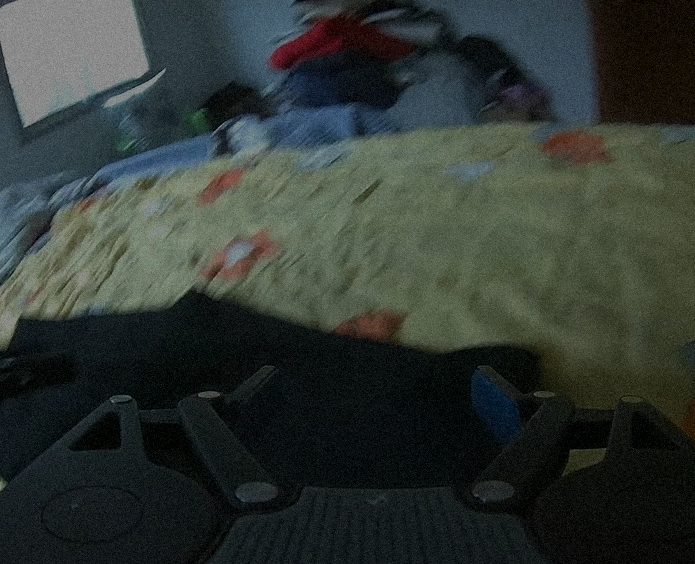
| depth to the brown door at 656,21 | 1330 mm |
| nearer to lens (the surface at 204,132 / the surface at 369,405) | The surface at 369,405 |
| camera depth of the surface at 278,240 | 421 mm |
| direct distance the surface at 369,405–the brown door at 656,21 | 2481 mm |
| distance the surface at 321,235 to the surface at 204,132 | 2159 mm |
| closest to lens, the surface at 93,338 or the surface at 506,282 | The surface at 506,282 |
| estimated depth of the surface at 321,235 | 405 mm |
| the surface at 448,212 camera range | 372 mm |
